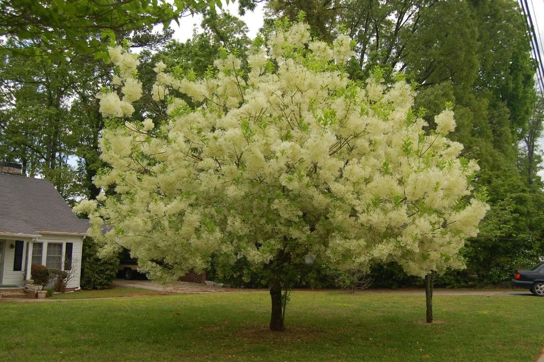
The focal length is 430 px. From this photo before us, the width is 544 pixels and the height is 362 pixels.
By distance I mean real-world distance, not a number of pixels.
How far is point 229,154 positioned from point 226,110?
1.87 meters

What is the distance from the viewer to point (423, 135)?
7.12 metres

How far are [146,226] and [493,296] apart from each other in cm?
1453

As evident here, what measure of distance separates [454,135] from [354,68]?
5.46m

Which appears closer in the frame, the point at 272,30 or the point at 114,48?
the point at 114,48

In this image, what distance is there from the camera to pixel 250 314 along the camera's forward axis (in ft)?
40.7

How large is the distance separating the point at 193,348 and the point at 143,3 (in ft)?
20.1

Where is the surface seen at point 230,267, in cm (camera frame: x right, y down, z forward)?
(-74, 156, 767)

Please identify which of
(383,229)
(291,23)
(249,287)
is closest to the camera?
(383,229)

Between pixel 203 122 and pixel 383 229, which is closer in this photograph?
pixel 383 229

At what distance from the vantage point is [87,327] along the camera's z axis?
9.57 meters

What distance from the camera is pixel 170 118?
25.5 ft

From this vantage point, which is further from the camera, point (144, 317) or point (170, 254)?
point (144, 317)

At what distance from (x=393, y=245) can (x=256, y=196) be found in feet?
7.44

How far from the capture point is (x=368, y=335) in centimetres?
941

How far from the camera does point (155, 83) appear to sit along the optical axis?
934 centimetres

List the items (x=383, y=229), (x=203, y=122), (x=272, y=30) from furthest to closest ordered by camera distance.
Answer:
(x=272, y=30) > (x=203, y=122) > (x=383, y=229)

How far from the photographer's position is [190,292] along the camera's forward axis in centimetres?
1986

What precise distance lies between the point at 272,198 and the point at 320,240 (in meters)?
1.27

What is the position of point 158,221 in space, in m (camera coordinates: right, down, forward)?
(-2.01, 0.72, 7.55)

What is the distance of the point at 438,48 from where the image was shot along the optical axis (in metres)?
21.0

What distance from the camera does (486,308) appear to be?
13375mm

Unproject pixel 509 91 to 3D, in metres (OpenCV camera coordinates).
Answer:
(16.13, -6.07, 29.02)
